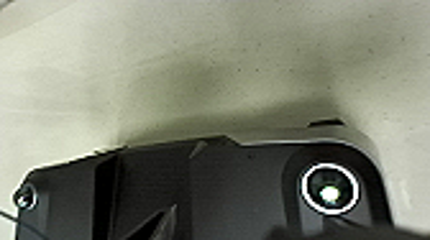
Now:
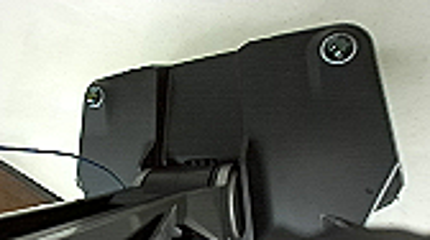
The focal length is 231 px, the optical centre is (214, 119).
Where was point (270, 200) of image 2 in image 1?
out of view
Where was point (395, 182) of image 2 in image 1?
out of view
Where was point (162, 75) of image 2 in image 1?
[103, 170]
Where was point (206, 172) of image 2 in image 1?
out of view
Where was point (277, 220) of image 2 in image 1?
out of view
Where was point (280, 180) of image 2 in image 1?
out of view
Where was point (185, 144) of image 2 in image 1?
out of view
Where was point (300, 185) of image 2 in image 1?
out of view
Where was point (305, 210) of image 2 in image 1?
out of view
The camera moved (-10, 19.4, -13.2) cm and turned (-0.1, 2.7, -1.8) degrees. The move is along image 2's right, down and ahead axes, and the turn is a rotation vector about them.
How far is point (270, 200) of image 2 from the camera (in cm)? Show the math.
Same point in image 1: out of view, so can't triangulate
Depth by eye: about 37.7 cm
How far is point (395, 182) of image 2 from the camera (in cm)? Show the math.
Same point in image 1: out of view, so can't triangulate
Depth by eye: about 33.7 cm
